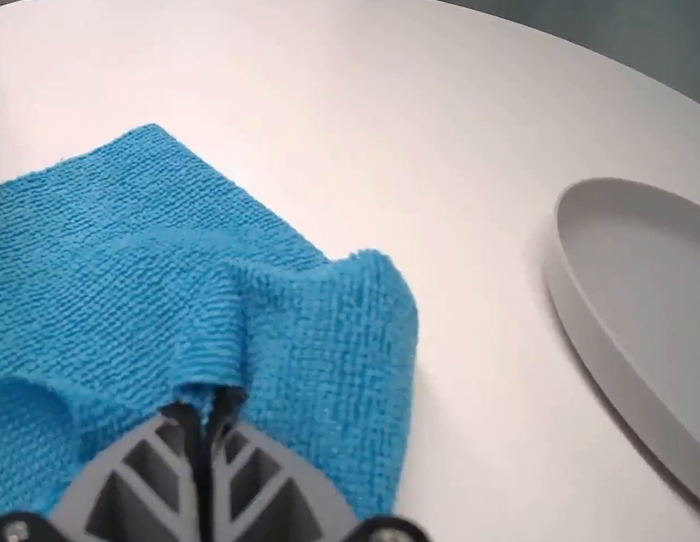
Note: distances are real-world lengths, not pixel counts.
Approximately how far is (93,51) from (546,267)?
0.235 metres

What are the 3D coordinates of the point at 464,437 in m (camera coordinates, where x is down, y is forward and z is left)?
(0.043, 0.147, -0.031)

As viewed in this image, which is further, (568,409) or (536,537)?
(568,409)

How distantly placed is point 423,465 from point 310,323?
48 mm

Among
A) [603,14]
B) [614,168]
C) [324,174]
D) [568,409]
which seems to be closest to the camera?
[568,409]

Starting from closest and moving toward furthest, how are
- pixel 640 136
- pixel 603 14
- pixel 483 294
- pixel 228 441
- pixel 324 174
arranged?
pixel 228 441
pixel 483 294
pixel 324 174
pixel 640 136
pixel 603 14

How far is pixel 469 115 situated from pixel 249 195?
7.45 inches

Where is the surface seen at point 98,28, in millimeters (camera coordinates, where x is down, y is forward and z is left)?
(-141, 276, 136)

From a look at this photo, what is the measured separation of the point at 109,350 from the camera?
0.394 ft

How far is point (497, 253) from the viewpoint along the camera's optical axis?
221mm

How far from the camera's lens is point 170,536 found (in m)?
0.069

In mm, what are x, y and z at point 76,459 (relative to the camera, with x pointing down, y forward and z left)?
(38, 95, 52)

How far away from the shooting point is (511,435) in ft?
0.503

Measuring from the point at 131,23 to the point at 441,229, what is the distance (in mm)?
220

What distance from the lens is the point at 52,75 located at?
0.221 meters

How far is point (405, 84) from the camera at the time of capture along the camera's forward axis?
336 millimetres

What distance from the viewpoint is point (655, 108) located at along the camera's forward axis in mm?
506

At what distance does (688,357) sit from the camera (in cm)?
21.0

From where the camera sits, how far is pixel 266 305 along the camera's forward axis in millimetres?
124

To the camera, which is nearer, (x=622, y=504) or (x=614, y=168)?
(x=622, y=504)

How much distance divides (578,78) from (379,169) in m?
0.330

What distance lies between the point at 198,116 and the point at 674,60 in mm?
807
